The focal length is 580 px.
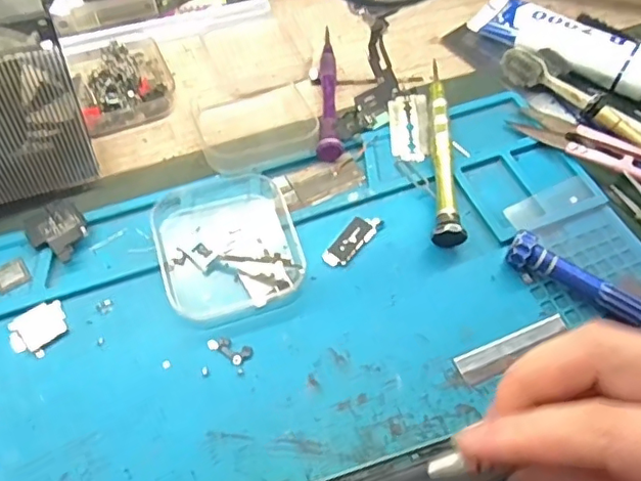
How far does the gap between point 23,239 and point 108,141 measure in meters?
0.074

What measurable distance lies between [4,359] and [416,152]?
0.221 m

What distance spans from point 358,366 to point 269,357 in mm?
39

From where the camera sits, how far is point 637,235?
0.984 ft

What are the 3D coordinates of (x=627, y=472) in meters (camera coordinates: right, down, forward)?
(0.089, 0.067, 0.173)

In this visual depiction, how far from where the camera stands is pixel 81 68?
331 millimetres

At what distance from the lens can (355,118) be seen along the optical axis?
313mm

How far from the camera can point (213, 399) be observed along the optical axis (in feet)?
0.789

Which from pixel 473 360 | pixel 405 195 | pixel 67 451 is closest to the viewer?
pixel 67 451

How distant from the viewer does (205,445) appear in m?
0.232

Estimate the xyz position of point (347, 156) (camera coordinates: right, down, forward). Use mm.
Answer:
(14, -46, 308)

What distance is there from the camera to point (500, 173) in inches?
12.38

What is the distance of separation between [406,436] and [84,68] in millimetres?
267

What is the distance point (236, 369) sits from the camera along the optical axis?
247 millimetres

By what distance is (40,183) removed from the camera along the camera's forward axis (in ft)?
0.908

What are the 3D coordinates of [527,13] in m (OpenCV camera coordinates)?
(0.132, -0.145, 0.364)

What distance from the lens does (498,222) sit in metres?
0.291

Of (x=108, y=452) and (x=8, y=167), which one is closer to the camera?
(x=108, y=452)

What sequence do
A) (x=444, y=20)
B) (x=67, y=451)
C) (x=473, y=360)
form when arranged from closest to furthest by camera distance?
(x=67, y=451)
(x=473, y=360)
(x=444, y=20)

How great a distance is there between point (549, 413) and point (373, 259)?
0.112 m

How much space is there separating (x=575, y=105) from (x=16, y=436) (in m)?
0.329

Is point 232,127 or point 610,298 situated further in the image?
point 232,127

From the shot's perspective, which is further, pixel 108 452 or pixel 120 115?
pixel 120 115
